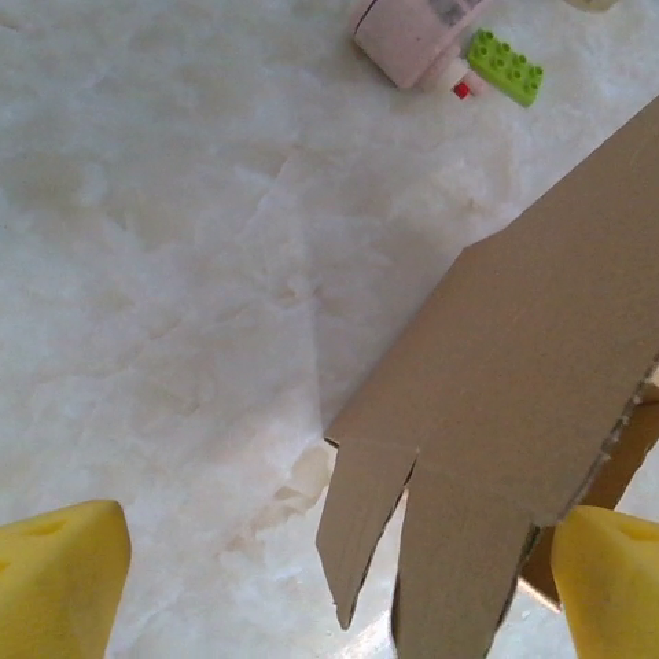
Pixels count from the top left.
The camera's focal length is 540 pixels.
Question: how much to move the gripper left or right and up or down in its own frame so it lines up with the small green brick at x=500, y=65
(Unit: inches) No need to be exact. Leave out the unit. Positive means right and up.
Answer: (+5, +3)

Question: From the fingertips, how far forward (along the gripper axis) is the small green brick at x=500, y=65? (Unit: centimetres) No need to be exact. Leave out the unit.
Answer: 39

